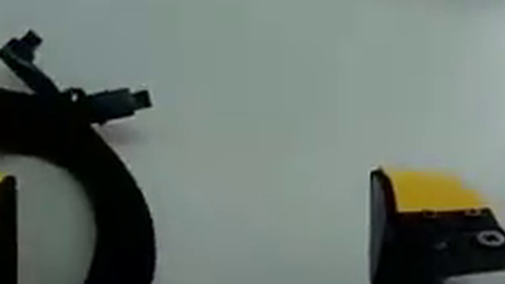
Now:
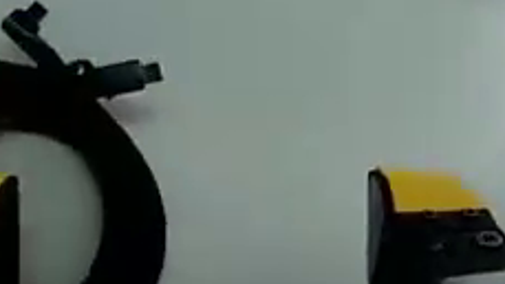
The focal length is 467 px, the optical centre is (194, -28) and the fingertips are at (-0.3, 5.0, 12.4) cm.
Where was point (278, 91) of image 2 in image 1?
[267, 112]
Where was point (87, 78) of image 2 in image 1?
[80, 104]
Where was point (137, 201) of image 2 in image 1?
[129, 221]
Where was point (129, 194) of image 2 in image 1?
[121, 214]
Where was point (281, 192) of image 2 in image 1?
[270, 208]
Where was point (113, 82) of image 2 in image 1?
[105, 109]
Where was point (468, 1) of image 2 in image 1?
[454, 19]
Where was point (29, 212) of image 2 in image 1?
[27, 230]
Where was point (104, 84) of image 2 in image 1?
[97, 111]
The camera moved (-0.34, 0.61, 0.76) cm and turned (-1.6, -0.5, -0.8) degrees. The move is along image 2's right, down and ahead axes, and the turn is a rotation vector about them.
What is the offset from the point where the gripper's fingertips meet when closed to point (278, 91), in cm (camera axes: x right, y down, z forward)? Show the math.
Same point in image 1: (267, 112)
Lens distortion: too large to triangulate
Depth ≈ 17.8 cm
Right of the camera ≈ 3.3 cm
Down from the camera ≈ 4.7 cm
Offset = (right, down, depth) − fingertips = (3.3, 4.7, 17.8) − (-0.3, 5.0, 12.4) = (3.6, -0.3, 5.4) cm
Between the fingers? no
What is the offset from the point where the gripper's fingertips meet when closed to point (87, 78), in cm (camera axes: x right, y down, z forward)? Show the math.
Same point in image 1: (80, 104)
Lens distortion: too large to triangulate
Depth ≈ 15.2 cm
Right of the camera ≈ -3.6 cm
Down from the camera ≈ 3.6 cm
Offset = (right, down, depth) − fingertips = (-3.6, 3.6, 15.2) − (-0.3, 5.0, 12.4) = (-3.3, -1.4, 2.8) cm
Between the fingers? no
